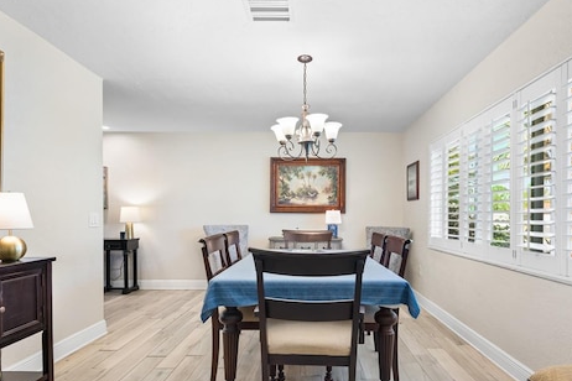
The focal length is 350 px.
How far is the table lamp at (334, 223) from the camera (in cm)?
493.8
